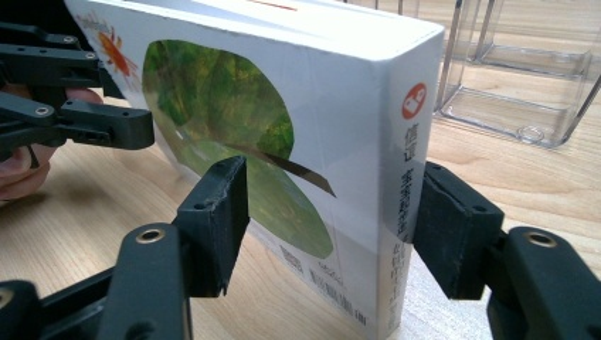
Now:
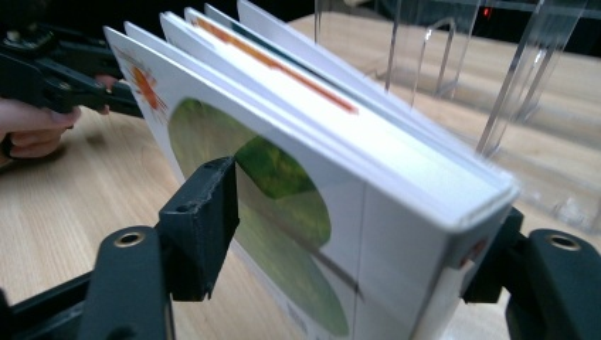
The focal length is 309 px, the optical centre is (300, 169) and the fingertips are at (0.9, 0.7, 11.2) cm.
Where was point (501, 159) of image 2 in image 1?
[463, 97]
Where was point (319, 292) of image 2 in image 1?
[301, 213]
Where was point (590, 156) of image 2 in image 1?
[545, 83]
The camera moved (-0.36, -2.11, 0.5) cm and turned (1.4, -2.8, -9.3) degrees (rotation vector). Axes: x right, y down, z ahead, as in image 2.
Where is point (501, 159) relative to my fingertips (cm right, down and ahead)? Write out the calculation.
Match in image 1: (463, 97)
Lens distortion: small
Without the rotation = (463, 97) rotated by (-1.4, 2.8, 9.3) degrees = (491, 132)
Disparity in y = 132 - 159 = -27 px
Pixels from centre = 132 - 169 = -37 px
Depth = (focal length × move down - pixels from centre × move ahead) / disparity = (309 × (-2.11) - (-37) × 0.5) / (-27) = (-651.99 - (-18.5)) / (-27) = -633.49 / (-27) = 23.5 cm
Right of the camera = (x - centre x) × depth / focal length = (501 - 300) × 23.5 / 309 = 15.3 cm
Down from the camera = (y - centre y) × depth / focal length = (159 - 169) × 23.5 / 309 = -0.8 cm
From the fingertips = (right, down, depth) - fingertips = (15.3, -0.8, 23.5) - (0.9, 0.7, 11.2) = (14.4, -1.5, 12.3) cm
Would closing now pinch that exact spot? no
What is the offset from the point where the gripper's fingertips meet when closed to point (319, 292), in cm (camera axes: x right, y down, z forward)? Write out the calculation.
Match in image 1: (301, 213)
Lens distortion: small
Without the rotation = (301, 213) rotated by (-1.4, 2.8, 9.3) degrees = (308, 222)
Disparity in y = 222 - 292 = -70 px
Pixels from centre = 222 - 169 = 53 px
Depth = (focal length × move down - pixels from centre × move ahead) / disparity = (309 × (-2.11) - 53 × 0.5) / (-70) = (-651.99 - 26.5) / (-70) = -678.49 / (-70) = 9.7 cm
Right of the camera = (x - centre x) × depth / focal length = (319 - 300) × 9.7 / 309 = 0.6 cm
Down from the camera = (y - centre y) × depth / focal length = (292 - 169) × 9.7 / 309 = 3.9 cm
From the fingertips = (right, down, depth) - fingertips = (0.6, 3.9, 9.7) - (0.9, 0.7, 11.2) = (-0.3, 3.2, -1.5) cm
Would closing now pinch that exact spot? no
